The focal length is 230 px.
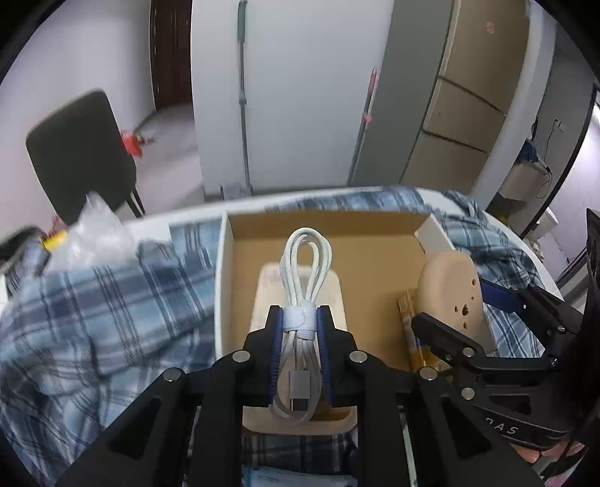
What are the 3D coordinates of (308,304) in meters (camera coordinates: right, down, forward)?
(0.005, 0.028, 0.123)

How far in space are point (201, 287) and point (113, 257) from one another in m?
0.10

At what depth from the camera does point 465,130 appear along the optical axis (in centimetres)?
70.5

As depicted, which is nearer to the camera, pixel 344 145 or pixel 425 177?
pixel 425 177

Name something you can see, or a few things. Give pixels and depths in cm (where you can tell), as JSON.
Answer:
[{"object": "crumpled clear plastic bag", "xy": [98, 232]}, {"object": "coiled white braided cable", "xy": [306, 277]}, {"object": "long beige soft silicone case", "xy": [263, 300], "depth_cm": 17.8}]

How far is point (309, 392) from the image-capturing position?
92 millimetres

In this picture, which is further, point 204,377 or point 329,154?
point 329,154

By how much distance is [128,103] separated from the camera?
1.79 metres

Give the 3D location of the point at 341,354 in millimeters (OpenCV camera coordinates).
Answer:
(16, 40, 84)

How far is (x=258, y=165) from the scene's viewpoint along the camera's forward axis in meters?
1.24

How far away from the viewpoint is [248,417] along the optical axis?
105 mm

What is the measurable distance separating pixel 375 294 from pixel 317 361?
0.13 meters

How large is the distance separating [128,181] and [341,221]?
96.9cm

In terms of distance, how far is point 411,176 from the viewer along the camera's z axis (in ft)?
2.99

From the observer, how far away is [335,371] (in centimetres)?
7.6

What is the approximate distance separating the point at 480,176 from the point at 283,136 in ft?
4.07

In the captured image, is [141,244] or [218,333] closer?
[218,333]

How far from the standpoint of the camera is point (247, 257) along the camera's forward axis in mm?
223
